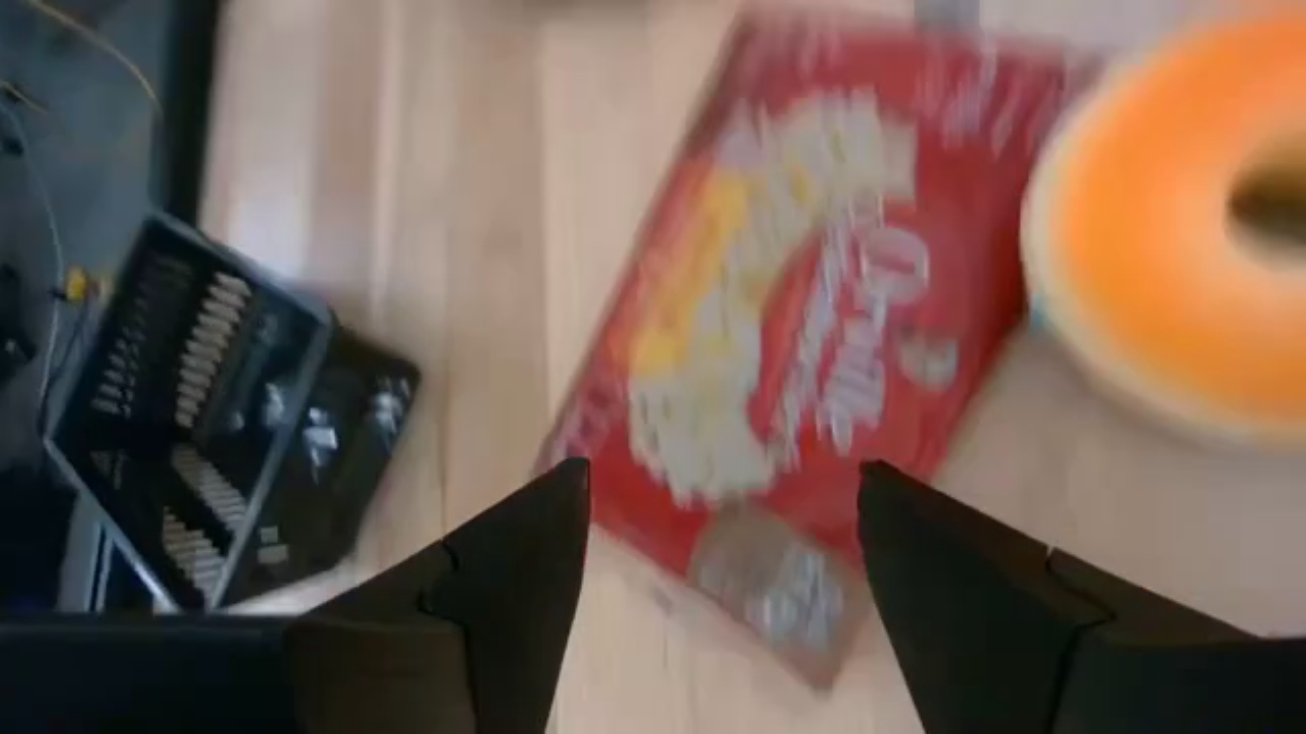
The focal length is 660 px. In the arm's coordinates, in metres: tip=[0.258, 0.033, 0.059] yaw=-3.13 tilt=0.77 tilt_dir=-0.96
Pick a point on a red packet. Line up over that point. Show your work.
Red packet: pixel (819, 308)
Spot straight below the gripper: (834, 511)
Gap right in the picture ≈ 0.001 m
Gap up in the picture ≈ 0.054 m
Picture right, in the arm's axes = (cos(yaw), sin(yaw)) = (cos(-3.13), sin(-3.13)) = (-1.000, -0.012)
Picture up, in the arm's axes = (-sin(yaw), cos(yaw)) = (0.012, -1.000)
Move = gap right × picture right + gap up × picture up = 0.001 × (-1.000, -0.012) + 0.054 × (0.012, -1.000) = (0.000, -0.054) m
Goal = tip + move = (0.258, 0.033) + (0.000, -0.054) = (0.258, -0.021) m
Distance to move = √(0.000² + (-0.054)²) = 0.054 m
Lined up to begin with (within 0.02 m)? 0.054 ≥ 0.02, so no
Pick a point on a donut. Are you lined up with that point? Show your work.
Donut: pixel (1164, 253)
Spot straight below the gripper: (834, 511)
Gap right in the picture ≈ 0.074 m
Gap up in the picture ≈ 0.043 m
Picture right, in the arm's axes = (cos(yaw), sin(yaw)) = (cos(-3.13), sin(-3.13)) = (-1.000, -0.012)
Picture up, in the arm's axes = (-sin(yaw), cos(yaw)) = (0.012, -1.000)
Move = gap right × picture right + gap up × picture up = 0.074 × (-1.000, -0.012) + 0.043 × (0.012, -1.000) = (-0.073, -0.044) m
Goal = tip + move = (0.258, 0.033) + (-0.073, -0.044) = (0.185, -0.011) m
Distance to move = √((-0.073)² + (-0.044)²) = 0.085 m
Lined up (within 0.02 m)? 0.085 ≥ 0.02, so no
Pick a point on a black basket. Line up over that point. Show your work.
Black basket: pixel (233, 416)
Spot straight below the gripper: (834, 511)
Gap right in the picture ≈ -0.287 m
Gap up in the picture ≈ 0.054 m
Picture right, in the arm's axes = (cos(yaw), sin(yaw)) = (cos(-3.13), sin(-3.13)) = (-1.000, -0.012)
Picture up, in the arm's axes = (-sin(yaw), cos(yaw)) = (0.012, -1.000)
Move = gap right × picture right + gap up × picture up = -0.287 × (-1.000, -0.012) + 0.054 × (0.012, -1.000) = (0.288, -0.051) m
Goal = tip + move = (0.258, 0.033) + (0.288, -0.051) = (0.546, -0.018) m
Distance to move = √(0.288² + (-0.051)²) = 0.292 m
Lined up to begin with (within 0.02 m)? 0.292 ≥ 0.02, so no
